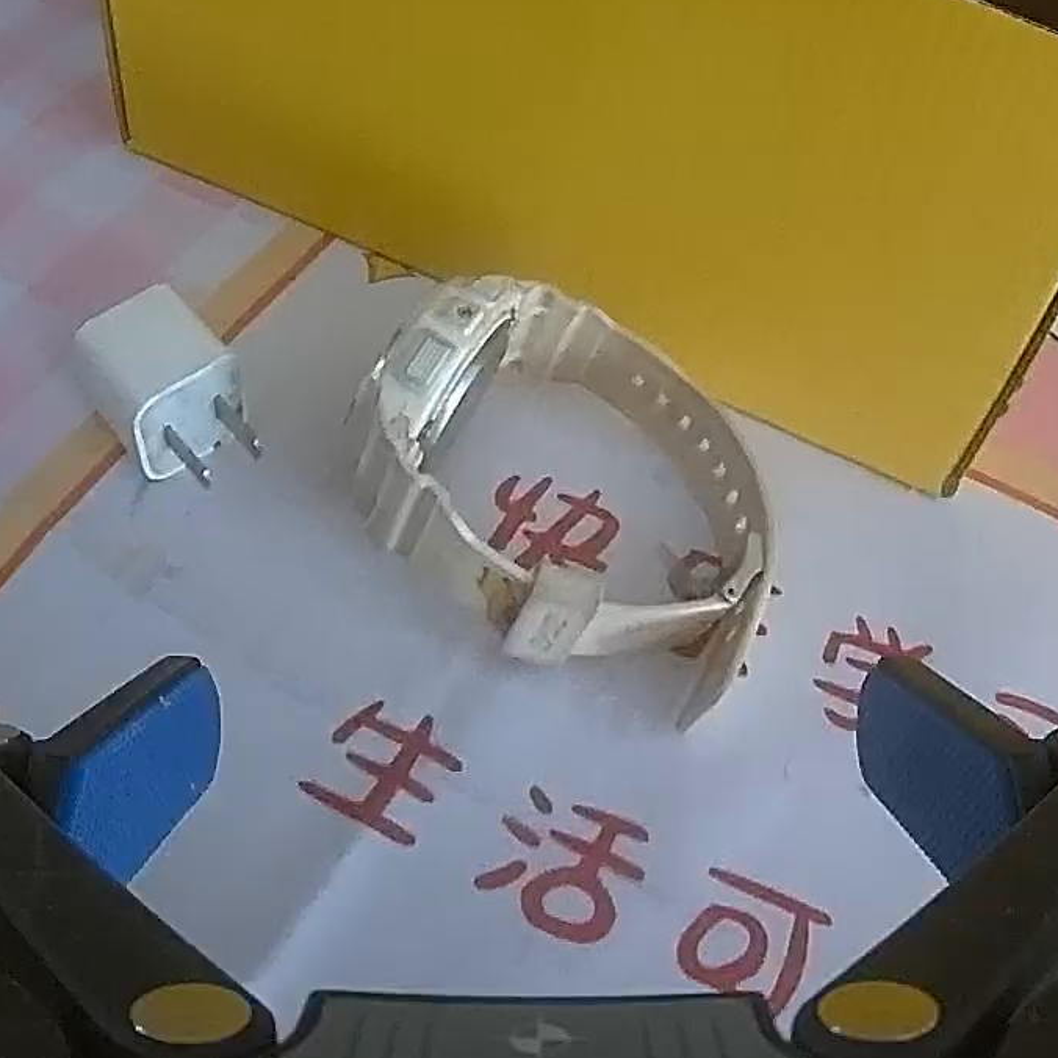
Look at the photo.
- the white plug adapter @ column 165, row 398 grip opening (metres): 0.030
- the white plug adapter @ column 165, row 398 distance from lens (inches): 8.9
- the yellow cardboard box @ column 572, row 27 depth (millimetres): 218
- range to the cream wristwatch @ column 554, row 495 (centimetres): 24.9
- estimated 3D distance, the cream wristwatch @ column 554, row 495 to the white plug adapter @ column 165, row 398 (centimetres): 8.4
